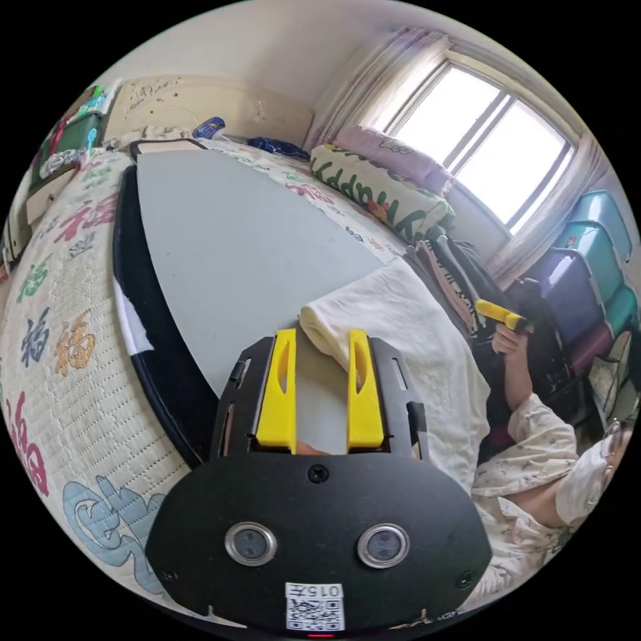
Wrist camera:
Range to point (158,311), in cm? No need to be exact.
17 cm

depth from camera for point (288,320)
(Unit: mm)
245 mm

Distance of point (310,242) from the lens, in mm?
401 mm

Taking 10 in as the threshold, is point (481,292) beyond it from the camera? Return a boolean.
true

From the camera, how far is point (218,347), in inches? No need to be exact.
7 in

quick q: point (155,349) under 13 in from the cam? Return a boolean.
true

